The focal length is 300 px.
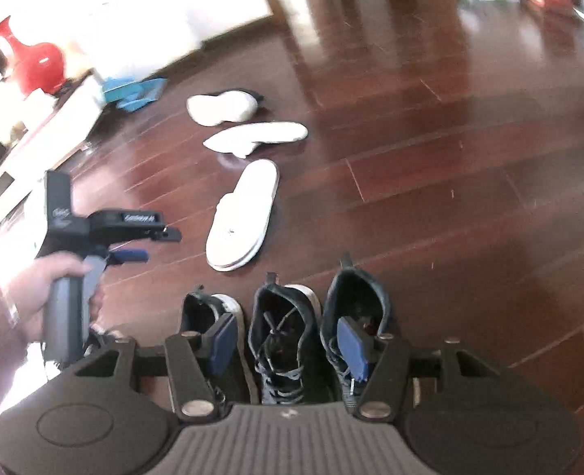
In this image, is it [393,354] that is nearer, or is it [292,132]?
[393,354]

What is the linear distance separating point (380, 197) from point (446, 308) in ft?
0.75

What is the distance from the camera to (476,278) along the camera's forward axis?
39.4cm

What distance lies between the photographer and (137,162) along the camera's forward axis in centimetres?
92.2

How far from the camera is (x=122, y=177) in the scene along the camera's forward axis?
0.91 m

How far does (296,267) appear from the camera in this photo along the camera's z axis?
50.8cm

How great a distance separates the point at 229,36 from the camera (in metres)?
1.36

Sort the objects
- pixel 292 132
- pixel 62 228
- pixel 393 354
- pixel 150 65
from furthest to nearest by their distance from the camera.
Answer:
pixel 150 65 > pixel 292 132 > pixel 62 228 > pixel 393 354

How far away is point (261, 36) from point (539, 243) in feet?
4.54

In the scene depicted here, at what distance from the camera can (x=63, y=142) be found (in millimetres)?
1154

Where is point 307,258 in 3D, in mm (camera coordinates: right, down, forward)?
(26, 35, 512)

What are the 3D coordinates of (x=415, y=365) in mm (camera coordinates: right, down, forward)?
(37, 38, 80)

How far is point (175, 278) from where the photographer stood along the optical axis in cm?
58.4

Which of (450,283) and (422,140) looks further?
(422,140)

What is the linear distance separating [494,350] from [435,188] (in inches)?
11.60

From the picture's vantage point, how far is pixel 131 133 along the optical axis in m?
1.10

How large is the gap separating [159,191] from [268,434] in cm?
82.6

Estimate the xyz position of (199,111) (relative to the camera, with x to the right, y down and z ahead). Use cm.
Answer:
(-27.8, -38.5, 83.6)

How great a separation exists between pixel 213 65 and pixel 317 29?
489mm

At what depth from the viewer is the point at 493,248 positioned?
404 mm

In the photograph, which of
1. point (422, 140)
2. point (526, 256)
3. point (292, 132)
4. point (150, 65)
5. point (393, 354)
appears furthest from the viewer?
point (150, 65)

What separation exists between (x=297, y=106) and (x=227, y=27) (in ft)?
3.40

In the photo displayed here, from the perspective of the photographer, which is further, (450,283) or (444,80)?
(444,80)
